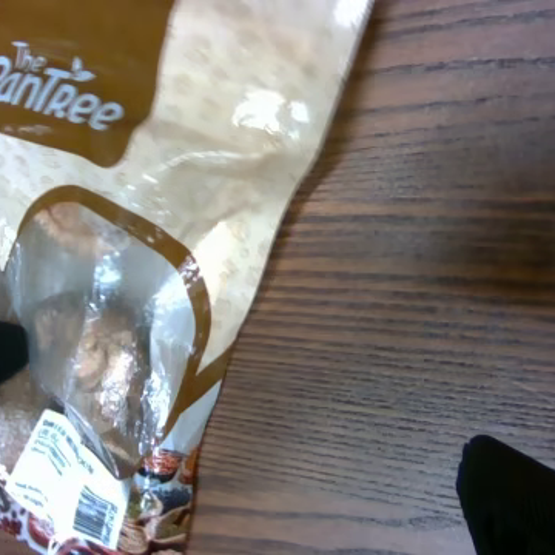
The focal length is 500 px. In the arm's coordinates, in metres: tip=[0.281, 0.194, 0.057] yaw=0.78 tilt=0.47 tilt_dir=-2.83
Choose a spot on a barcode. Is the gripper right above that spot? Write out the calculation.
Barcode: at (94, 509)
Going straight down, the gripper lands at: (313, 346)
Gap right in the picture ≈ -0.070 m
Gap up in the picture ≈ -0.065 m
Picture right, in the arm's axes = (cos(yaw), sin(yaw)) = (cos(0.78), sin(0.78)) = (0.711, 0.703)
Picture up, in the arm's axes = (-sin(yaw), cos(yaw)) = (-0.703, 0.711)
Move = gap right * picture right + gap up * picture up = -0.070 * (0.711, 0.703) + (-0.065) * (-0.703, 0.711) = (-0.004, -0.095) m
Goal = tip + move = (0.281, 0.194) + (-0.004, -0.095) = (0.277, 0.099) m
Length of the move = sqrt((-0.004)^2 + (-0.095)^2) = 0.095 m
Lined up (within 0.02 m)? 0.095 >= 0.02, so no
